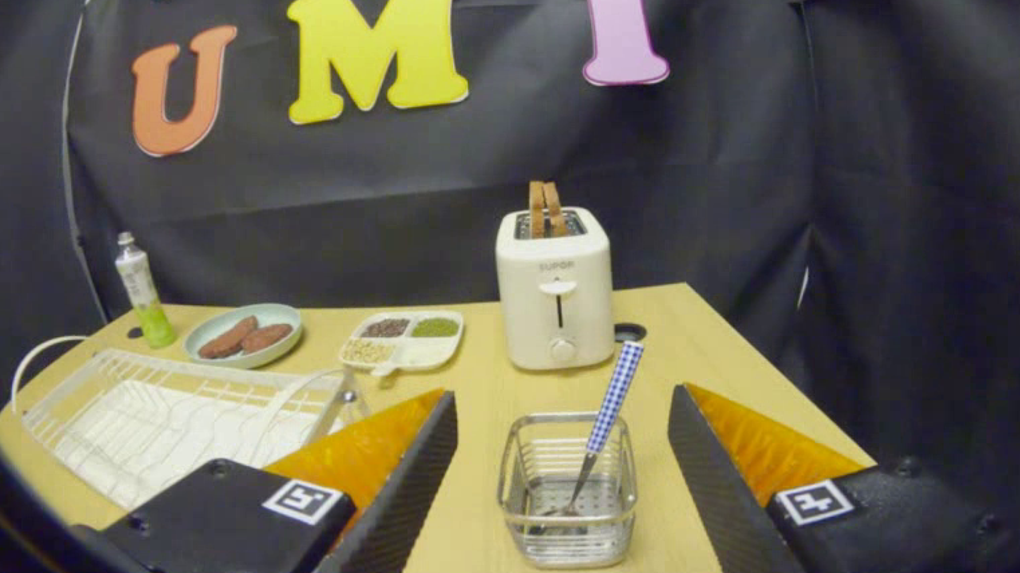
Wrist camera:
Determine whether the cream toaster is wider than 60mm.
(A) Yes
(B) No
(A) Yes
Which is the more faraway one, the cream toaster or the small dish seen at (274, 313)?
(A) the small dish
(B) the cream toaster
(A) the small dish
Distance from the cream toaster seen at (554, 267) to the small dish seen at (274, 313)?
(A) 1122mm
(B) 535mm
(B) 535mm
